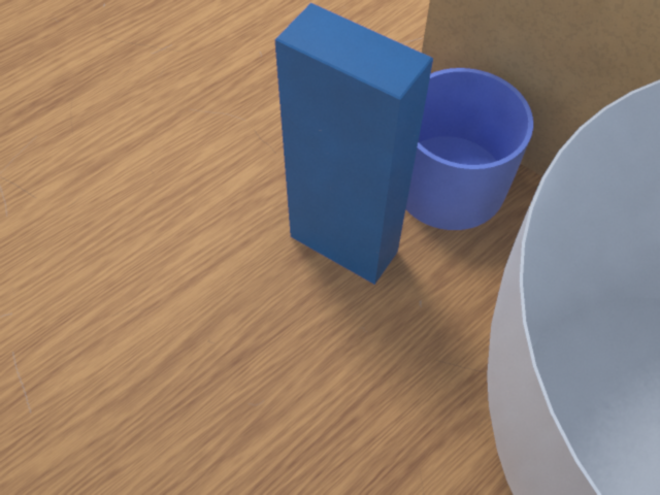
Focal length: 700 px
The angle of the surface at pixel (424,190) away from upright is 1°.
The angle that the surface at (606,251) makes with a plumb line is 20°.
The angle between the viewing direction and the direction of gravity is 30°.
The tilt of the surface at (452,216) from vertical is 2°.
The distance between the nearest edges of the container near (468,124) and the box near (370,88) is 1 inch.
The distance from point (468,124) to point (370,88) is 8 inches.
